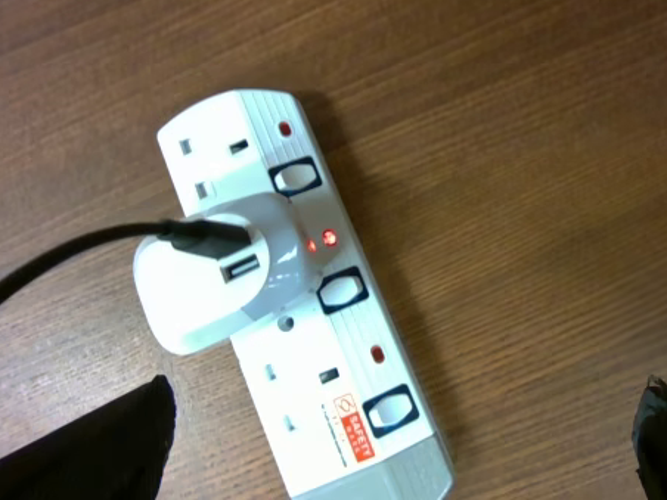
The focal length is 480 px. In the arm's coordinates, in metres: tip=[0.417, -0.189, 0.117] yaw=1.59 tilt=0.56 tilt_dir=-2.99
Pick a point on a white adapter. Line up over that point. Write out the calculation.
White adapter: pixel (202, 288)
Where the gripper would land: (429, 343)
Gap right in the picture ≈ -0.080 m
Gap up in the picture ≈ 0.025 m
Picture right, in the arm's axes = (cos(yaw), sin(yaw)) = (cos(1.59), sin(1.59)) = (-0.019, 1.000)
Picture up, in the arm's axes = (-sin(yaw), cos(yaw)) = (-1.000, -0.019)
Move = gap right · picture right + gap up · picture up = -0.080 · (-0.019, 1.000) + 0.025 · (-1.000, -0.019) = (-0.023, -0.080) m
New position = tip + move = (0.417, -0.189) + (-0.023, -0.080) = (0.394, -0.269) m
Length of the move = √((-0.023)² + (-0.080)²) = 0.083 m
Lined up already (within 0.02 m)? 0.083 ≥ 0.02, so no
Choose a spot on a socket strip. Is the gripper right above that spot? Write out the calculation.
Socket strip: pixel (337, 337)
Where the gripper would land: (429, 343)
Gap right in the picture ≈ -0.038 m
Gap up in the picture ≈ 0.005 m
Picture right, in the arm's axes = (cos(yaw), sin(yaw)) = (cos(1.59), sin(1.59)) = (-0.019, 1.000)
Picture up, in the arm's axes = (-sin(yaw), cos(yaw)) = (-1.000, -0.019)
Move = gap right · picture right + gap up · picture up = -0.038 · (-0.019, 1.000) + 0.005 · (-1.000, -0.019) = (-0.004, -0.038) m
New position = tip + move = (0.417, -0.189) + (-0.004, -0.038) = (0.413, -0.227) m
Length of the move = √((-0.004)² + (-0.038)²) = 0.038 m
Lined up (within 0.02 m)? 0.038 ≥ 0.02, so no
